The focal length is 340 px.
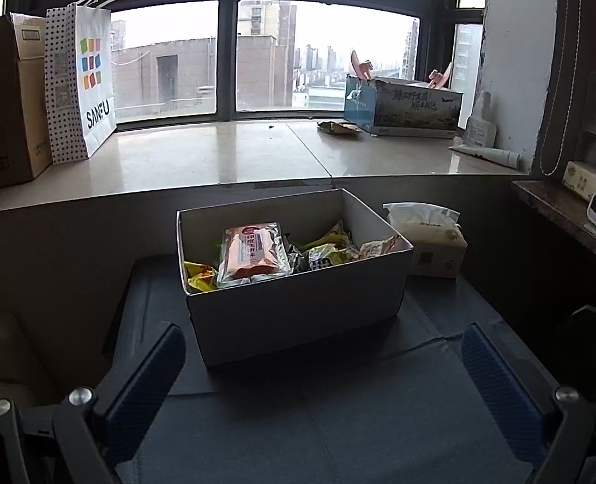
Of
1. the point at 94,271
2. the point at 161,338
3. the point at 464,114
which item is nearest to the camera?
the point at 161,338

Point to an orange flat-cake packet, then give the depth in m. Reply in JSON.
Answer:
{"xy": [252, 254], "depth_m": 0.417}

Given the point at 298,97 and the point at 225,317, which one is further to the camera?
the point at 298,97

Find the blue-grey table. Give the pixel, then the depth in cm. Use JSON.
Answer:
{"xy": [321, 449], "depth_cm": 30.5}

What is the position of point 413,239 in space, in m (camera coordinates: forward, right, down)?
(0.528, 0.189, -0.004)

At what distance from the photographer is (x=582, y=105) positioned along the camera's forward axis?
2.010 feet

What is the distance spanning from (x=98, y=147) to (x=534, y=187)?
45.19 inches

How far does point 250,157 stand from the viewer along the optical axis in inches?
27.25

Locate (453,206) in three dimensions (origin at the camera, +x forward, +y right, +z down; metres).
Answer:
(0.696, 0.349, -0.078)

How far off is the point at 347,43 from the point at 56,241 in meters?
1.049

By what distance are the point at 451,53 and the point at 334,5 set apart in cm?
45.7

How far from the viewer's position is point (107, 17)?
72.6 centimetres

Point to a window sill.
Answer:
(234, 161)

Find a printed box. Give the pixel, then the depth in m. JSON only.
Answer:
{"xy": [403, 112], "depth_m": 0.876}

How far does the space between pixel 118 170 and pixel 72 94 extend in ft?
0.847

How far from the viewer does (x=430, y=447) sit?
0.297 metres

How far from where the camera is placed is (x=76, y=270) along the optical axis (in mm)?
570

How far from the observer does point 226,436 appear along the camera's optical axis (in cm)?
31.5

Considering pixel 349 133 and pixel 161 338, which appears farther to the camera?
pixel 349 133

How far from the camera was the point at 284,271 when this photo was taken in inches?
15.33

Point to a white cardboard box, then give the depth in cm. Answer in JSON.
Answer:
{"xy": [300, 313], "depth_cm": 40.2}

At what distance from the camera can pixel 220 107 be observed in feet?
3.318

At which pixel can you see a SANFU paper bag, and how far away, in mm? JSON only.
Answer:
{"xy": [84, 84], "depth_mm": 663}
